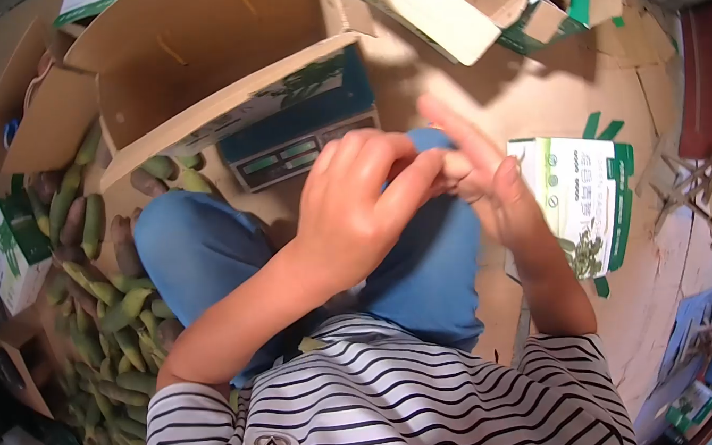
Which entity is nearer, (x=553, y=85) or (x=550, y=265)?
(x=550, y=265)

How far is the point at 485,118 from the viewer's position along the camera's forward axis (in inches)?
29.20

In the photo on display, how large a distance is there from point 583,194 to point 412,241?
1.903 ft

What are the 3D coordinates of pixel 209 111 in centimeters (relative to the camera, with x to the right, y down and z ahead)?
(-15.4, -11.4, 30.4)

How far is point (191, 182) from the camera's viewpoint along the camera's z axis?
0.706 m

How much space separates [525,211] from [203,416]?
0.311 meters

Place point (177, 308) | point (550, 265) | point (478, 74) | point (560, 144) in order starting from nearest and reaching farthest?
1. point (550, 265)
2. point (177, 308)
3. point (560, 144)
4. point (478, 74)

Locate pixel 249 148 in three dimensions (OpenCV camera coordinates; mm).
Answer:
(-216, -149, 631)

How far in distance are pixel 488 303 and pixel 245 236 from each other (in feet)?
2.439

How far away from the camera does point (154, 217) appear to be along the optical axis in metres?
0.316

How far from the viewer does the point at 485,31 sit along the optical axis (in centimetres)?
45.7

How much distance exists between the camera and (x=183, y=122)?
314 mm

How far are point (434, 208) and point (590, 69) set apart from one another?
0.884 meters

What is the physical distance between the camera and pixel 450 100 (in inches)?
28.42

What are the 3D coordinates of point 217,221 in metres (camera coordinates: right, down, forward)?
(-0.169, 0.001, 0.376)

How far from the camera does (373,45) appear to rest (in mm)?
691

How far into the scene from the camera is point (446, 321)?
15.66 inches

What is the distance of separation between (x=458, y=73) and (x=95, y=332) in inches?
50.51

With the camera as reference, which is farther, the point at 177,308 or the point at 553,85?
the point at 553,85

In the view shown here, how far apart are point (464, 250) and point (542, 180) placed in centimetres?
43.3

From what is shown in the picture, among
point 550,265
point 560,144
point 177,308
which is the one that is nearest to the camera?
point 550,265

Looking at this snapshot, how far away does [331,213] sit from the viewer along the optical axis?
20.2cm
